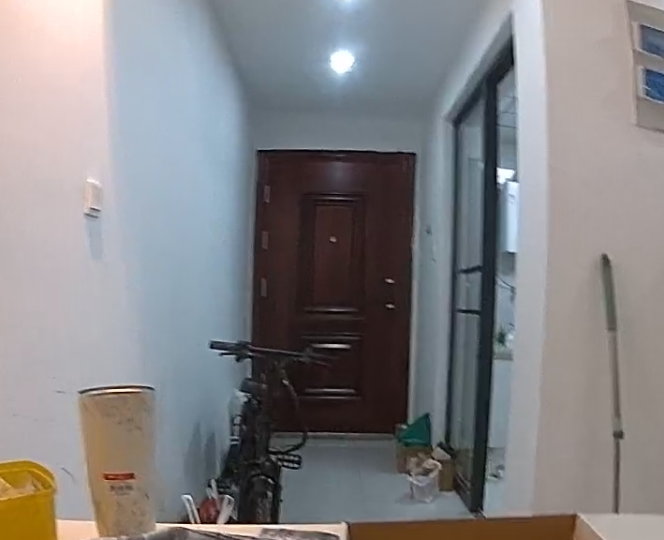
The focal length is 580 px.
how far the spot at pixel (566, 237) from the spot at pixel (473, 450)
Measure in feet. Digits only. 4.8
What distance separates the spot at pixel (421, 372) from the camera, in feet? Digits only. 13.0
Estimate the distance from the camera to the spot at pixel (279, 266). Measure in feet. Digits only. 14.4
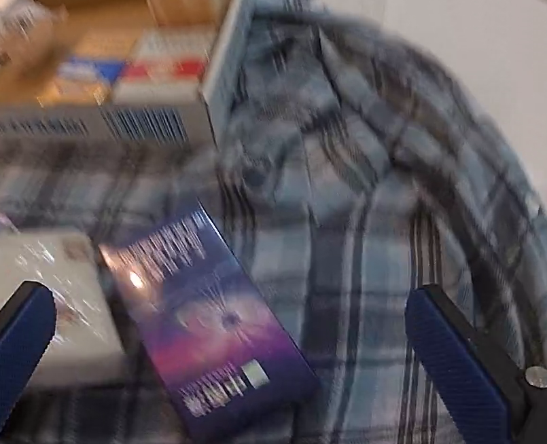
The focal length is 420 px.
how far the spot at pixel (319, 313) from the spot at pixel (65, 432)
Measure in feet. Digits only. 0.4
What distance separates the spot at pixel (311, 16) from the camera, in feet? Digits only. 0.9
Estimate the distance from the camera to the spot at pixel (499, 210). Measure in feet. Digits only. 0.6
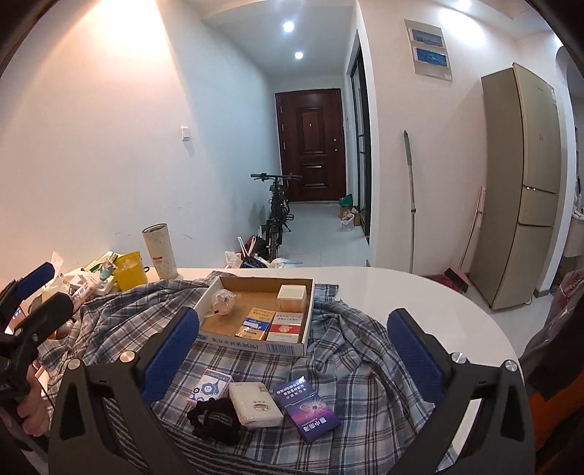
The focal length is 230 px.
how far the spot at pixel (333, 422) from the spot at pixel (180, 167)
Measure in feet. Digits only. 4.8
What distance separates the spot at pixel (386, 109) from the camera, in feet? Digits only. 3.9
Estimate the distance from the camera to the spot at pixel (180, 167). Measure in feet. Digits only. 4.1
